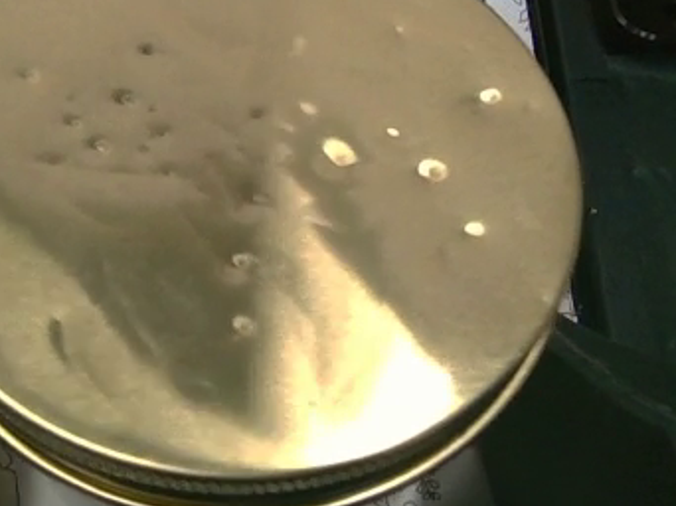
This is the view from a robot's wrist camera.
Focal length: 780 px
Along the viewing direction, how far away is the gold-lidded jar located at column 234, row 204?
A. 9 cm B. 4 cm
A.
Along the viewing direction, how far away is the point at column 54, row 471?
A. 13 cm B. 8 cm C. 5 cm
B.
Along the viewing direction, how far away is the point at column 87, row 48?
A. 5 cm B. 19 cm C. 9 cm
C.
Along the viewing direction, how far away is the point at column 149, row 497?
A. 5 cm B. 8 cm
B.
